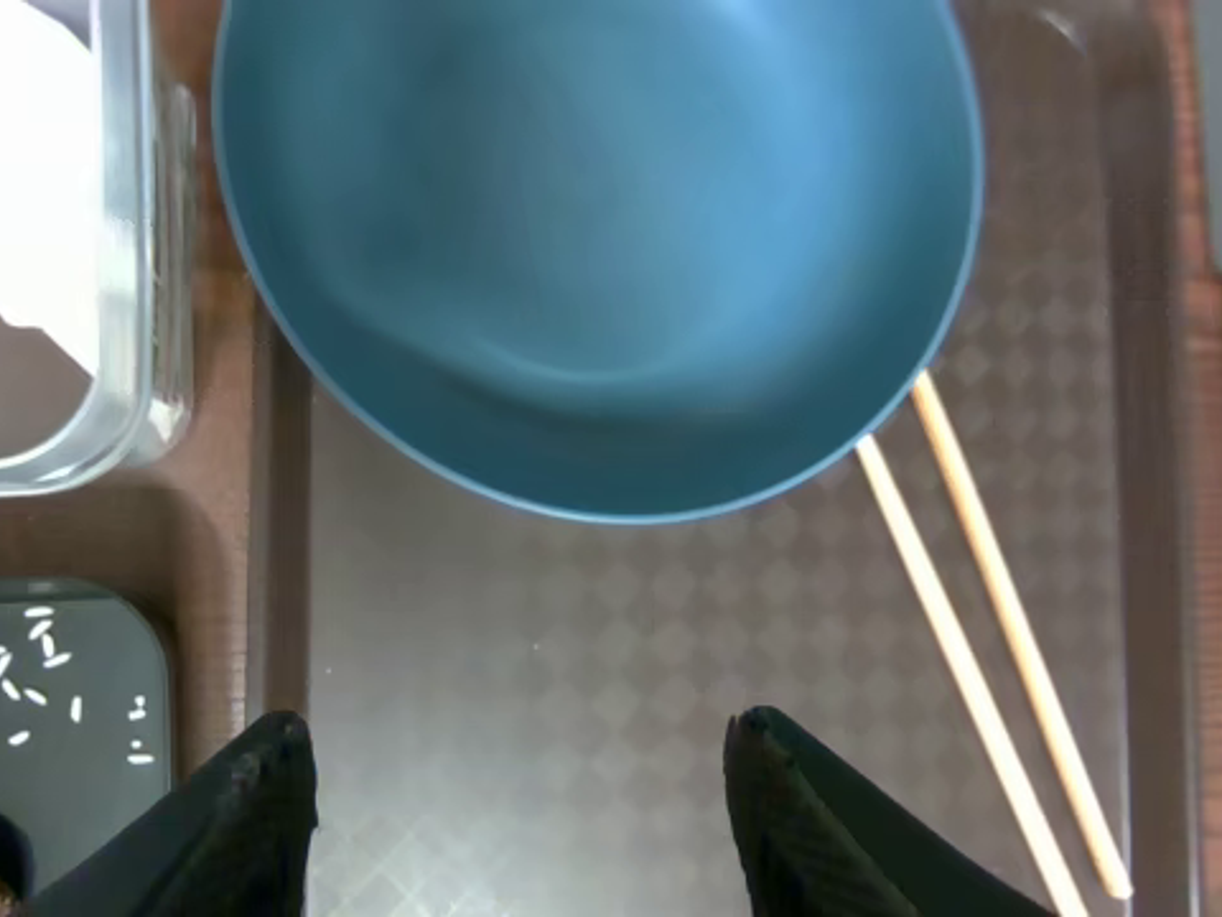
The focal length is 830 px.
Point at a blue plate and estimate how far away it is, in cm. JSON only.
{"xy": [604, 212], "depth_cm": 25.6}
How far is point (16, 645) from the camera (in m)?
0.22
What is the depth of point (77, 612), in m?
0.22
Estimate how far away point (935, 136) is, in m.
0.25
